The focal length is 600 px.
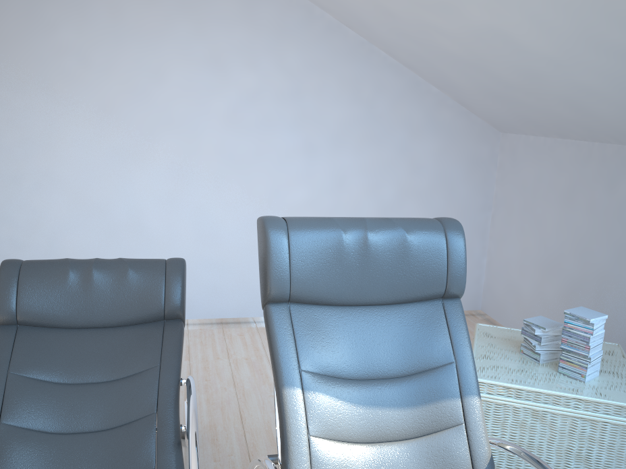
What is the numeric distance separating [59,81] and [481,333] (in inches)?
120

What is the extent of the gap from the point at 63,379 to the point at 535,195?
3284 millimetres

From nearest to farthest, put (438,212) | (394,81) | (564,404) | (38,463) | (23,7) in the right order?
(38,463), (564,404), (23,7), (394,81), (438,212)

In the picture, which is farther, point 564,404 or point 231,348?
point 231,348

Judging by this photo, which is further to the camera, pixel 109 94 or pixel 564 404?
pixel 109 94

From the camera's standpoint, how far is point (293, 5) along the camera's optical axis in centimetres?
412

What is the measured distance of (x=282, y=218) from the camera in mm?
2079

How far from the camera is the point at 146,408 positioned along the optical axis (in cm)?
217

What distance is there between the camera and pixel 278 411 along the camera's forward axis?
1854mm

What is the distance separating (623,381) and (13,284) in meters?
2.61

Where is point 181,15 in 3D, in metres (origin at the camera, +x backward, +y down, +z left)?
(-3.97, -1.45, 0.87)

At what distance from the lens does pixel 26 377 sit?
220cm

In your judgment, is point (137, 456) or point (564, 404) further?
point (564, 404)

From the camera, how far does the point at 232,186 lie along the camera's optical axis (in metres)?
4.30

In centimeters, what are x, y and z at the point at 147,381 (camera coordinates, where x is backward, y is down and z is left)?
(-225, 55, 62)

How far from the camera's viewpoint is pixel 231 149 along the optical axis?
4234mm

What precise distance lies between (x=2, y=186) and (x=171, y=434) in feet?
8.62

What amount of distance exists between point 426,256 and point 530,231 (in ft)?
8.09

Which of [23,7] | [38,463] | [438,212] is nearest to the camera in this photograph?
[38,463]

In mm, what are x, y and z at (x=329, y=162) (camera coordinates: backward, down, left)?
(-4412, -530, -122)

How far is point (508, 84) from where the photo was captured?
3478mm

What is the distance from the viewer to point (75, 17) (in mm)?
3844

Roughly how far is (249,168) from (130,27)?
121 centimetres
